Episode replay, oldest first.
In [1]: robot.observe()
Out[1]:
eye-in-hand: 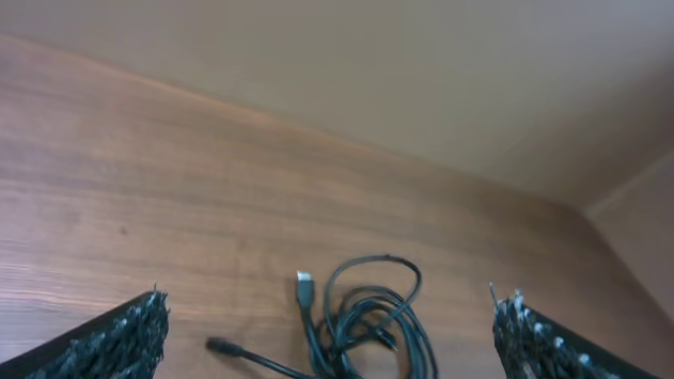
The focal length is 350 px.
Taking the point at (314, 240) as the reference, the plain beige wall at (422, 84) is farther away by 16.0 centimetres.
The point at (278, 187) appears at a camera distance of 49.4 centimetres.
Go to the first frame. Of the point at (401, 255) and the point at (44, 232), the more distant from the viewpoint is the point at (401, 255).
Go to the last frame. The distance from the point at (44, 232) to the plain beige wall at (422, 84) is 56.5 centimetres.
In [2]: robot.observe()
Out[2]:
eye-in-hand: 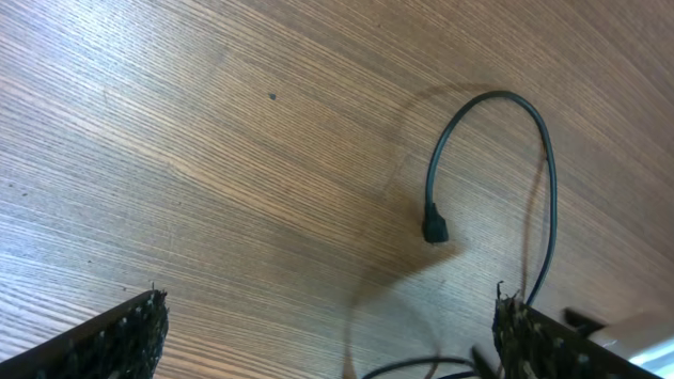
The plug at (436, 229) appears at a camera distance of 32.0 centimetres.
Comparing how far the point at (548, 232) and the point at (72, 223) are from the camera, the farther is the point at (548, 232).
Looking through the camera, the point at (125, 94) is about 23.6 centimetres away.
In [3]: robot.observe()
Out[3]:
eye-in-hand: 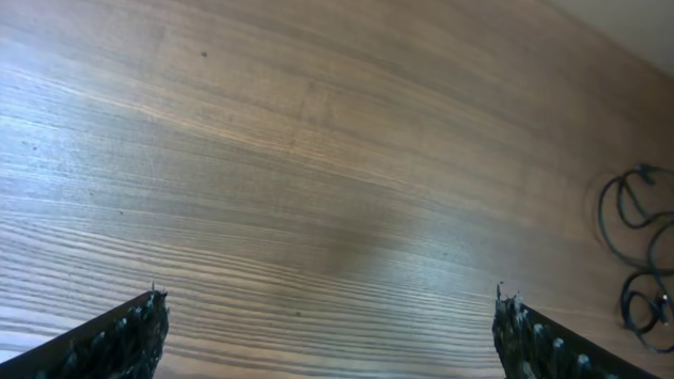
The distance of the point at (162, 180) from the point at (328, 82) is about 22.1 centimetres.
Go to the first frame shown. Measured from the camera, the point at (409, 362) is 39.4 centimetres away.
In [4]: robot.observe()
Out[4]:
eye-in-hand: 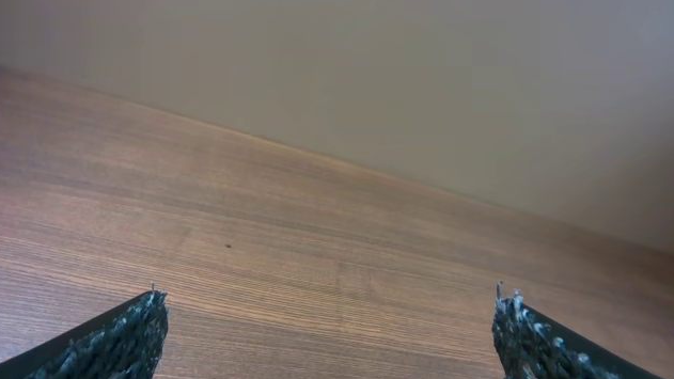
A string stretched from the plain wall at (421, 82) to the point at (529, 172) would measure 29.4 centimetres.
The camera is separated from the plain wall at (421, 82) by 58.2 centimetres.
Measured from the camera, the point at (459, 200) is 66.5 centimetres away.
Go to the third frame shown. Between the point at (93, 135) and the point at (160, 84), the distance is 8.1 centimetres.
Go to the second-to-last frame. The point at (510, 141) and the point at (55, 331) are 61.2 centimetres apart.
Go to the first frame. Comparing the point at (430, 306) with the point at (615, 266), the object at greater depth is the point at (615, 266).
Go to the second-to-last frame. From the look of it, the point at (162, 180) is 35.3 centimetres from the camera.
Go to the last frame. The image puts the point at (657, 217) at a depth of 75.3 centimetres.
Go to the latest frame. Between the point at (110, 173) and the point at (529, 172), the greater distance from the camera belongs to the point at (529, 172).
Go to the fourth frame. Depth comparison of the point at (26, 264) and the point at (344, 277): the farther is the point at (344, 277).
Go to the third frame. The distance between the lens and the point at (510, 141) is 54.0 centimetres.
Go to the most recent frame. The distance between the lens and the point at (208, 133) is 55.7 centimetres.
